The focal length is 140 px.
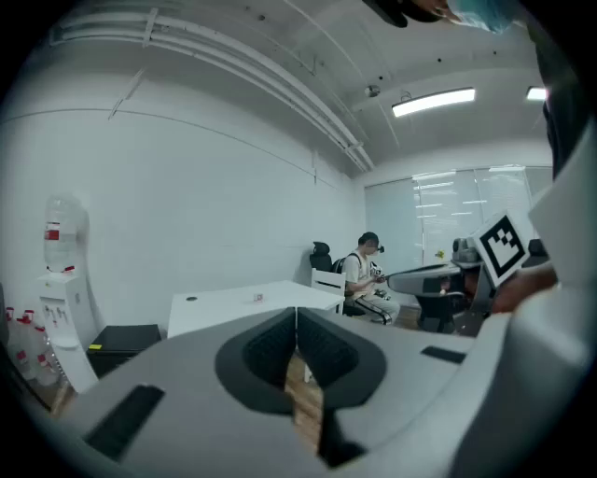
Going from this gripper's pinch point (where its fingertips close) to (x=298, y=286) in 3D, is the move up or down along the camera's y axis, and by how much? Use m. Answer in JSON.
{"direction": "down", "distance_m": 0.320}

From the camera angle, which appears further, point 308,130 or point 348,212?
point 348,212

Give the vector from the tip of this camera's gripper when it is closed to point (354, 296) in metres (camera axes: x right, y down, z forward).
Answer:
(0.557, 0.523, 1.190)

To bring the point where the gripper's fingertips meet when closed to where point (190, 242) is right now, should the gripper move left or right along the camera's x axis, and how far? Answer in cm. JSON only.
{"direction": "left", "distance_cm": 83.6}

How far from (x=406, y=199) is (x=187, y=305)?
10.801 feet

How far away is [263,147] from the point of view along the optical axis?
1.416 metres

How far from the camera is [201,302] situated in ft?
2.089

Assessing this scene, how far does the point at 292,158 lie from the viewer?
172.7 centimetres

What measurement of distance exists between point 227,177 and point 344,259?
4.858ft

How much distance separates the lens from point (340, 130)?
1.756 metres

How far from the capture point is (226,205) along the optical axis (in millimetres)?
1148

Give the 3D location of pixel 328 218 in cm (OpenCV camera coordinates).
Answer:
(50.9, -32.9, 225.3)

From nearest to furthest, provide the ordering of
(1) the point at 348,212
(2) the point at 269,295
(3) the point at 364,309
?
(2) the point at 269,295
(3) the point at 364,309
(1) the point at 348,212

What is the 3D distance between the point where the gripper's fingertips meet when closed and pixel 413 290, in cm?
14.1

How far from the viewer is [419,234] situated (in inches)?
80.71

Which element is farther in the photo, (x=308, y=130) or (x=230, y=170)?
(x=308, y=130)

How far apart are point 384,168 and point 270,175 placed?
8.132ft

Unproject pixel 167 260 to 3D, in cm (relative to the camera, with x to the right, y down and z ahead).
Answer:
(-95.5, 15.4, 81.1)

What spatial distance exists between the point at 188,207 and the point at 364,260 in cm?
173.6

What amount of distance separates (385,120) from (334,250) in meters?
2.971

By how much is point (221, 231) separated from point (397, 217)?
9.379ft

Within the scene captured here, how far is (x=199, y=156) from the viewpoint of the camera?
0.959 m

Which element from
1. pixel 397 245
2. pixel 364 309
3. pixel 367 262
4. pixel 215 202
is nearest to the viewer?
pixel 215 202

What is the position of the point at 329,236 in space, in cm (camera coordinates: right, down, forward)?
(52.1, -3.8, 224.7)

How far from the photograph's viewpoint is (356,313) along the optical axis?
1.245 meters

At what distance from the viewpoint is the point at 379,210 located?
8.500 feet

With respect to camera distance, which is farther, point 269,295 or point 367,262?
point 367,262
